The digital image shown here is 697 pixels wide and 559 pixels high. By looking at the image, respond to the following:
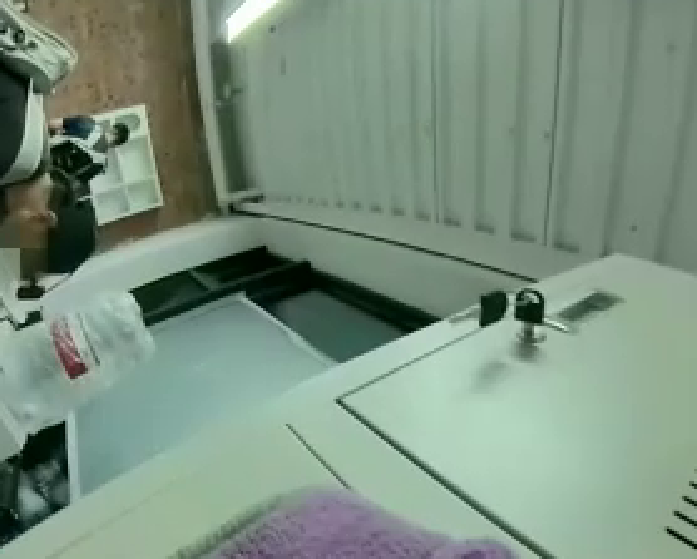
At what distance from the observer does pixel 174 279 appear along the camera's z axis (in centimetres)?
380.3

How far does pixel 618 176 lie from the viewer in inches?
52.97

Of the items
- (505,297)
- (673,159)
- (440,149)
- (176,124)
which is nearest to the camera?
(505,297)

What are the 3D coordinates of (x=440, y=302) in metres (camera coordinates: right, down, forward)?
(0.497, 0.113, 2.094)

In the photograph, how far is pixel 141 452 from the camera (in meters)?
1.493

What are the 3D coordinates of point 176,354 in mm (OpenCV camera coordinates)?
(-1044, 400, 2321)

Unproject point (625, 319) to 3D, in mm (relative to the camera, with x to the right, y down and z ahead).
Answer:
(229, 21, 266)

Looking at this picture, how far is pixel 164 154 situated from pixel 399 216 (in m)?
3.109

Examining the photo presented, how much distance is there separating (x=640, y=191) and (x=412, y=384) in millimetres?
1578

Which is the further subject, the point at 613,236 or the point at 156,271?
the point at 156,271

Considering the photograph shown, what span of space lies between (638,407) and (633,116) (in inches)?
62.48

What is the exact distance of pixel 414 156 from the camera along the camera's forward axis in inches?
94.82

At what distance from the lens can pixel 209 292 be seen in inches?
119.35

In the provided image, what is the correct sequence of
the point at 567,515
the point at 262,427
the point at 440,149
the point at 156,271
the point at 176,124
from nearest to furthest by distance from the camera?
the point at 567,515, the point at 262,427, the point at 440,149, the point at 156,271, the point at 176,124

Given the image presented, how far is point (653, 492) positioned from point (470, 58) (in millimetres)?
2187

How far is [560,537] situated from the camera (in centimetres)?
10.4

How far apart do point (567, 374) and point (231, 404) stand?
1703 millimetres

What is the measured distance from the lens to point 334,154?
3.211 m

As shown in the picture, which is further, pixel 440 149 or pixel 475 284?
pixel 440 149

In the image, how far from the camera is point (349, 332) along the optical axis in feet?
7.764

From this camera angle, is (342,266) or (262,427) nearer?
(262,427)

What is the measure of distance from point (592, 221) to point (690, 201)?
436mm

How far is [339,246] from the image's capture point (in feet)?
9.533
